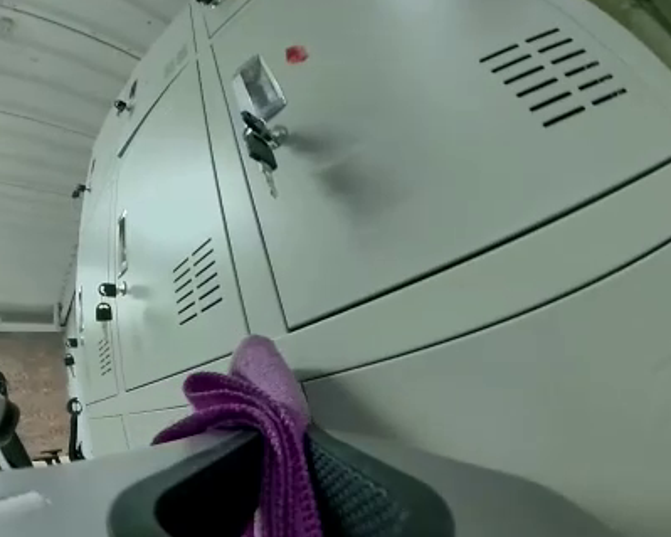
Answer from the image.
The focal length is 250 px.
### What depth would a depth sensor at the camera report for the spot at [64, 249]? In cm, please.
205.2 centimeters.

### Let me know the depth of the spot at [515, 324]. In cm, please.
10.2 centimeters.

### Quick one: the spot at [190, 243] or the spot at [58, 337], which is farther out from the camera?
The spot at [58, 337].

### Which is more close to camera, the spot at [338, 105] or the spot at [103, 406]?
The spot at [338, 105].

### I'm wondering how far the spot at [190, 243] is from the spot at [338, 105]. In cm, please.
17.1 centimeters.

### Camera-to-spot at [352, 108] range? In cm, please.
16.0 centimeters.

